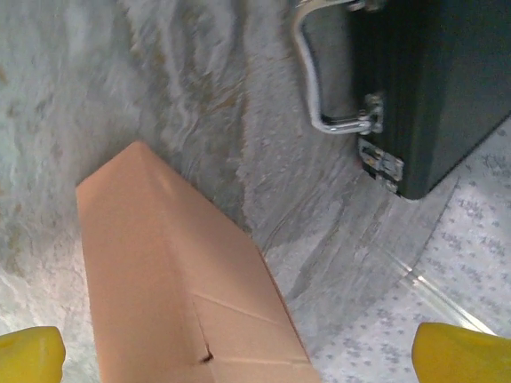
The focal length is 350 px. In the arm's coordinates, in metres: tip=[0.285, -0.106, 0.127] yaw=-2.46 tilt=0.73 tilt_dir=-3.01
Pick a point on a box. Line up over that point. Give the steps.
Box: pixel (200, 347)
Spot straight below the gripper: (82, 146)
Offset right in the picture ≈ -0.006 m, ignoring height (the point only appears right of the landing spot because of the viewpoint)
Offset up in the picture ≈ -0.012 m
Picture right, in the arm's axes = (cos(yaw), sin(yaw)) = (cos(-2.46), sin(-2.46)) = (-0.777, -0.630)
Picture up, in the arm's axes = (-sin(yaw), cos(yaw)) = (0.630, -0.777)
Move = offset right * picture right + offset up * picture up = -0.006 * (-0.777, -0.630) + (-0.012) * (0.630, -0.777) = (-0.003, 0.013) m
Target = tip + move = (0.285, -0.106) + (-0.003, 0.013) = (0.282, -0.093) m
Distance to move = sqrt((-0.003)^2 + 0.013^2) = 0.013 m
Already lined up (within 0.02 m)? 0.013 < 0.02, so yes
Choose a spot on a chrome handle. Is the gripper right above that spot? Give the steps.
Chrome handle: pixel (367, 122)
Spot straight below the gripper: (82, 146)
Offset right in the picture ≈ 0.172 m
Offset up in the picture ≈ -0.034 m, ignoring height (the point only appears above the landing spot because of the viewpoint)
Picture right, in the arm's axes = (cos(yaw), sin(yaw)) = (cos(-2.46), sin(-2.46)) = (-0.777, -0.630)
Picture up, in the arm's axes = (-sin(yaw), cos(yaw)) = (0.630, -0.777)
Move = offset right * picture right + offset up * picture up = 0.172 * (-0.777, -0.630) + (-0.034) * (0.630, -0.777) = (-0.155, -0.082) m
Target = tip + move = (0.285, -0.106) + (-0.155, -0.082) = (0.130, -0.188) m
Distance to move = sqrt((-0.155)^2 + (-0.082)^2) = 0.175 m
Lined up (within 0.02 m)? 0.175 >= 0.02, so no
